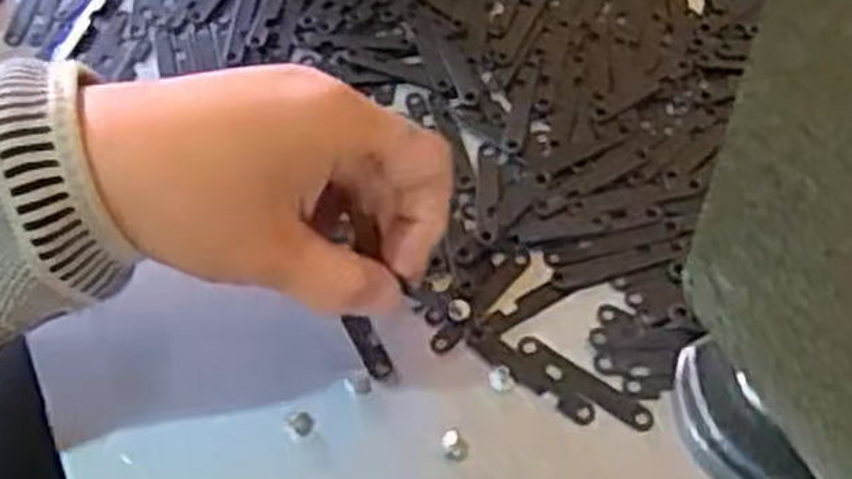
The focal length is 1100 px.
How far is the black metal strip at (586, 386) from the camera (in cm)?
38.1
